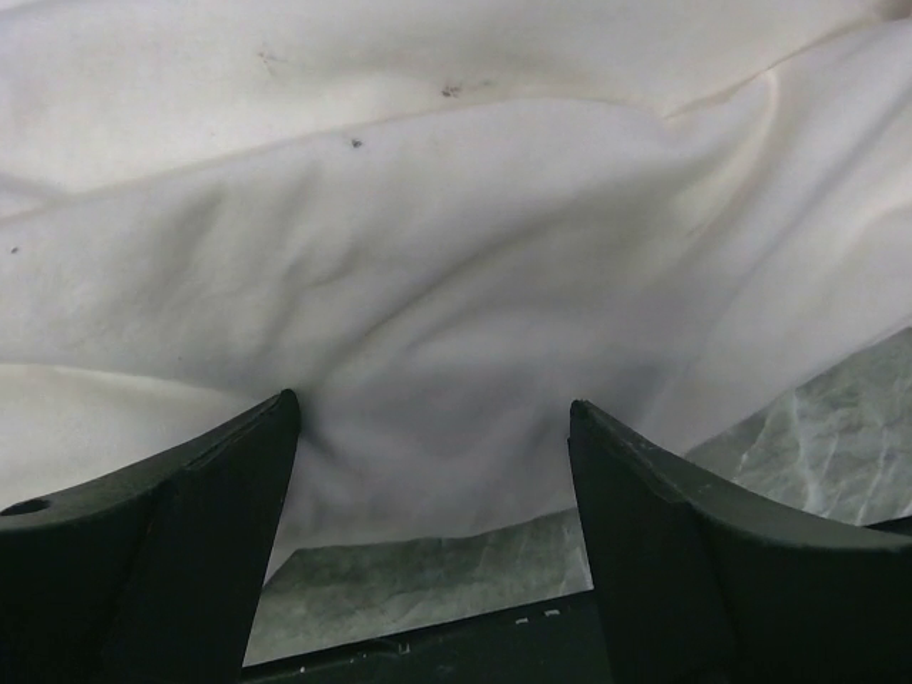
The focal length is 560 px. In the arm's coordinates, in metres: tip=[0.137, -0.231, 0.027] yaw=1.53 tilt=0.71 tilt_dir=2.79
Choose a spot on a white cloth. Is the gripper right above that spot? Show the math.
White cloth: pixel (445, 220)
Where the gripper would land: (427, 405)
Offset right in the image ≈ 0.004 m
Offset up in the image ≈ 0.050 m
Image right, in the arm's axes = (cos(yaw), sin(yaw)) = (cos(1.53), sin(1.53)) = (0.041, 0.999)
Image up, in the arm's axes = (-sin(yaw), cos(yaw)) = (-0.999, 0.041)
Move = offset right × image right + offset up × image up = 0.004 × (0.041, 0.999) + 0.050 × (-0.999, 0.041) = (-0.050, 0.006) m
Goal = tip + move = (0.137, -0.231) + (-0.050, 0.006) = (0.087, -0.225) m
Length of the move = √((-0.050)² + 0.006²) = 0.050 m
Lined up (within 0.02 m)? 0.050 ≥ 0.02, so no
